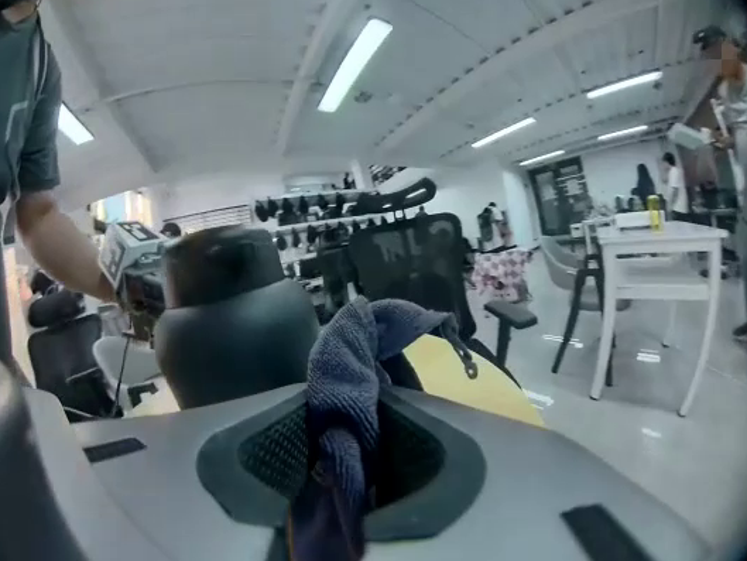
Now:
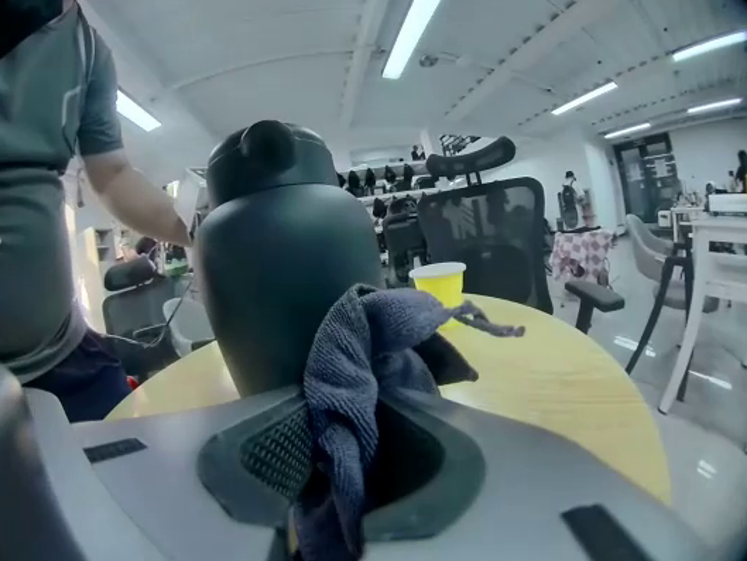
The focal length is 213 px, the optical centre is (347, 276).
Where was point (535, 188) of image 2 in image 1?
[455, 222]
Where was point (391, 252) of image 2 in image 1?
[326, 277]
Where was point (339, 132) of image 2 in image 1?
[273, 159]
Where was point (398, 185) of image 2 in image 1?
[331, 212]
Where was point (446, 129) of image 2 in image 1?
[376, 159]
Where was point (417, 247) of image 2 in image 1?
[350, 273]
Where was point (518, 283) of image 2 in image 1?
[443, 305]
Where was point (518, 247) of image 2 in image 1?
[442, 275]
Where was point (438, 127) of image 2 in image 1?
[368, 158]
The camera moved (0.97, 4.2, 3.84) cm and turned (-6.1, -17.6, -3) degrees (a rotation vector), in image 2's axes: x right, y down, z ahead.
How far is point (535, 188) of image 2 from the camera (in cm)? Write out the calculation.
Same point in image 1: (455, 222)
Lens distortion: too large to triangulate
Depth: about 63.8 cm
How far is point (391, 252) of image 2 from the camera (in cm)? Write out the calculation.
Same point in image 1: (326, 277)
Lens distortion: small
Without the rotation = (326, 277) rotated by (6.1, 17.6, 3) degrees = (393, 255)
Disparity in y = 255 - 252 = 3 px, too small to triangulate
Depth: about 175.2 cm
